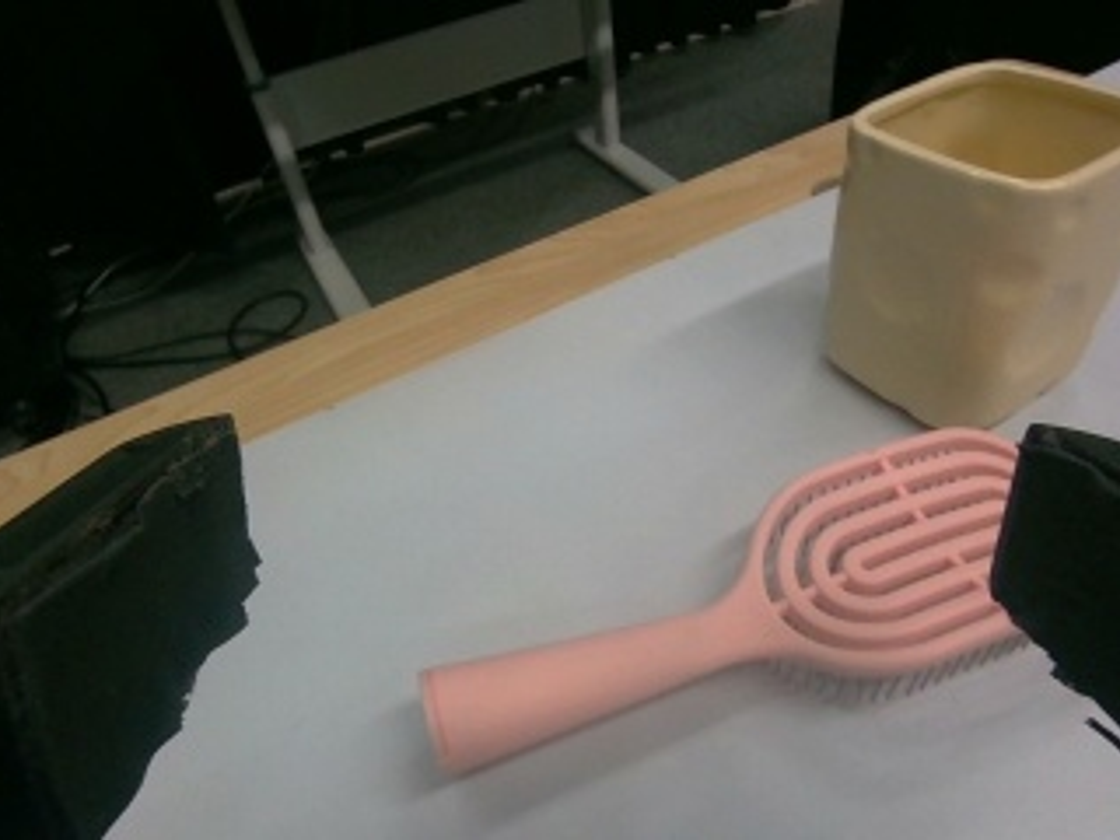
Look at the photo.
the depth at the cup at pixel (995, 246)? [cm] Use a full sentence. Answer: The cup at pixel (995, 246) sits 24.1 centimetres from the camera.
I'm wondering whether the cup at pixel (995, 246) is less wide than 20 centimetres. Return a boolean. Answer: true
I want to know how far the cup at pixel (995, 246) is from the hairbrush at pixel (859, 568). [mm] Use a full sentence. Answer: Between the cup at pixel (995, 246) and the hairbrush at pixel (859, 568), the distance is 112 millimetres.
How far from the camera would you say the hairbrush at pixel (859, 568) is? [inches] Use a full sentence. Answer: The z-distance from the camera to the hairbrush at pixel (859, 568) is 9.1 inches.
